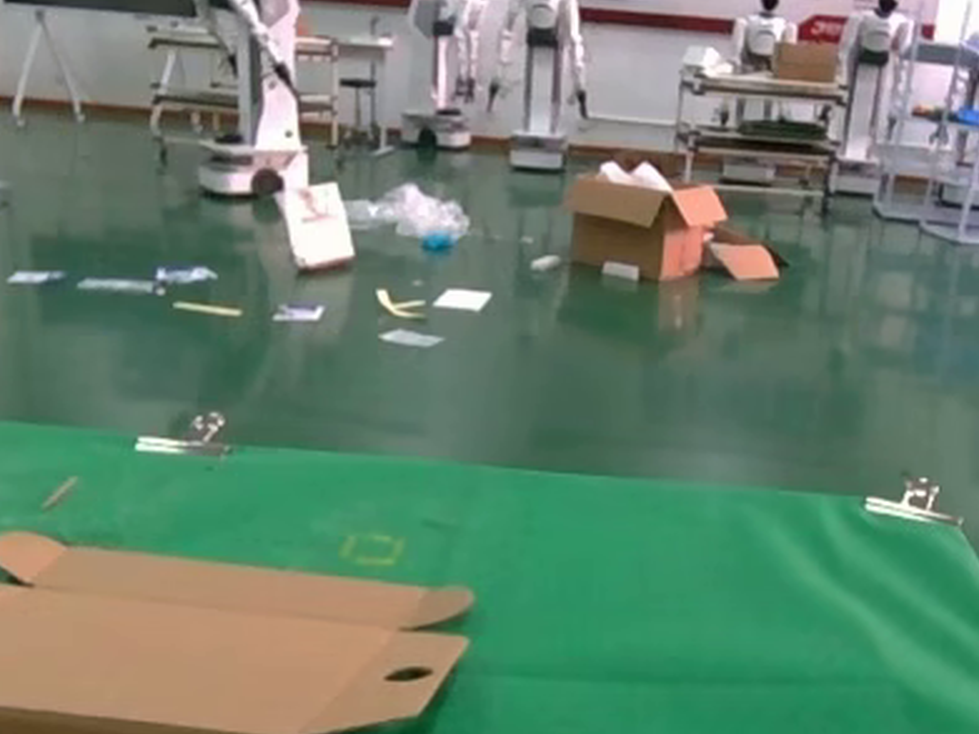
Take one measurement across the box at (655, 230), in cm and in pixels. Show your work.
Actual size ≈ 60.1 cm
Edges: (575, 224), (704, 235)
Size in pixels = √((704 - 575)² + (235 - 224)²) = 129 px
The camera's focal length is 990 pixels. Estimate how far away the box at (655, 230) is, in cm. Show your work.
Distance from the camera = focal length × actual size / size in pixels = 990 × 60.1 / 129 = 461.2 cm
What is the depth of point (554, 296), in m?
4.298
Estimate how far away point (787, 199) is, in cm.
657.9
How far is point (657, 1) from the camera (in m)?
6.760
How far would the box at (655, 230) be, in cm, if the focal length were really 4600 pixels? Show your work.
Distance from the camera = focal length × actual size / size in pixels = 4600 × 60.1 / 129 = 2143.1 cm
